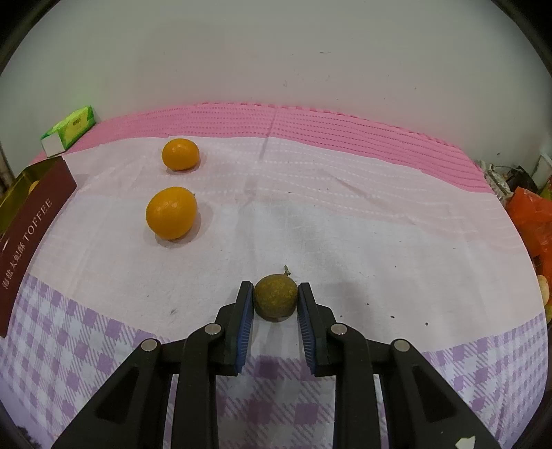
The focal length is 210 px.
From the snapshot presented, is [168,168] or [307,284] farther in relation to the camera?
[168,168]

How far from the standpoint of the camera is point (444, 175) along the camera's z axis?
262 millimetres

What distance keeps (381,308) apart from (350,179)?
13.9cm

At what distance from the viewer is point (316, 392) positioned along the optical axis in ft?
0.30

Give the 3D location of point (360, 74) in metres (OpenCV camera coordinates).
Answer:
(0.156, -0.290, 0.281)

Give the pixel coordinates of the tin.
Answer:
(31, 221)

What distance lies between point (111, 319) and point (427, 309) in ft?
0.74

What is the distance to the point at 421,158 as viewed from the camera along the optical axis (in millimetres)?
282

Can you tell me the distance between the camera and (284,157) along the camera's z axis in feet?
0.74

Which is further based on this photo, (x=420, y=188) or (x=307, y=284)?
(x=420, y=188)

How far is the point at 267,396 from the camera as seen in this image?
0.09 metres

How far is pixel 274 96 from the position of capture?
13.14 inches

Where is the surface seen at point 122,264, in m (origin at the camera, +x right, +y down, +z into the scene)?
(-0.115, 0.022, 0.131)

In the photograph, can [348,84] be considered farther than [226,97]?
No

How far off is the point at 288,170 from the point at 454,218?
0.696 feet

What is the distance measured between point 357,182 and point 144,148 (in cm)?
27.7

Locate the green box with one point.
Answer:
[69, 128]

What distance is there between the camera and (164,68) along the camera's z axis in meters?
0.28

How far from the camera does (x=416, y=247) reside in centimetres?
16.0
